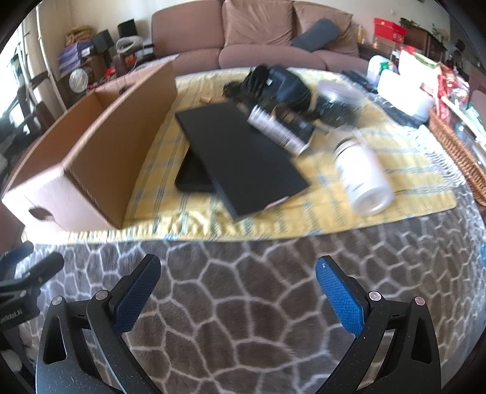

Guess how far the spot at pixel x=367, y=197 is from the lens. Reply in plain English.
It's about 13.2 centimeters away.
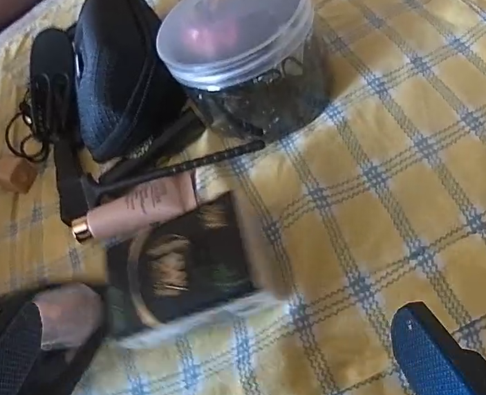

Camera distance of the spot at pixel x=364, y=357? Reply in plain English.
Looks like 15.6 centimeters.
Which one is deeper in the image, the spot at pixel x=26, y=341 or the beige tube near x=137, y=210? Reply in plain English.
The beige tube near x=137, y=210 is more distant.
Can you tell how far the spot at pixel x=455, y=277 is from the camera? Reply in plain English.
It's roughly 15.6 centimeters from the lens.
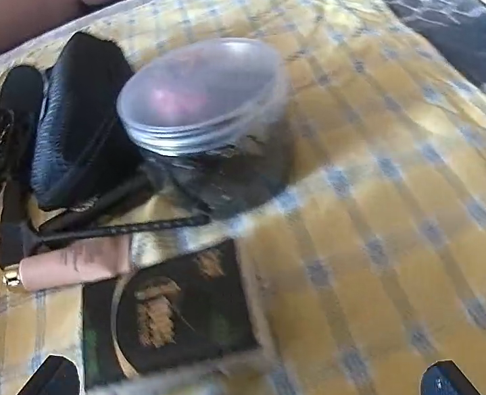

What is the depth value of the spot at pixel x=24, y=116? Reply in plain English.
About 26.5 centimeters.
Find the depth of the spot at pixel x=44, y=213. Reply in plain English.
24.8 centimeters.
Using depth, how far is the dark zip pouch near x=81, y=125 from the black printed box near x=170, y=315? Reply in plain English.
Close to 12.2 centimeters.
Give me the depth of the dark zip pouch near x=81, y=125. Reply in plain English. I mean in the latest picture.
Its depth is about 21.4 centimeters.
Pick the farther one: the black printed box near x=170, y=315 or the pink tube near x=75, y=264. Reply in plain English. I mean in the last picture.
Probably the pink tube.
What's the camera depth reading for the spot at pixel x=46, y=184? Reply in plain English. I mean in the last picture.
I'd estimate 21.8 centimeters.
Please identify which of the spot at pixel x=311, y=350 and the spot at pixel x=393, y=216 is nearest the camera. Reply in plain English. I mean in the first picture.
The spot at pixel x=311, y=350 is closer to the camera.
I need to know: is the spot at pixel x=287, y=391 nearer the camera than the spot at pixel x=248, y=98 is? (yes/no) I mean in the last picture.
yes
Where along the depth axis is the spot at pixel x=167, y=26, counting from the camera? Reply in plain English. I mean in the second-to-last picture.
Roughly 21.8 centimeters.
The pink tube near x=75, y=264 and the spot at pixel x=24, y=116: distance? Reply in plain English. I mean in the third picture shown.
I'd say 13.3 centimeters.
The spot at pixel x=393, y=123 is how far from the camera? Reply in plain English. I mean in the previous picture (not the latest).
Looks like 20.2 centimeters.
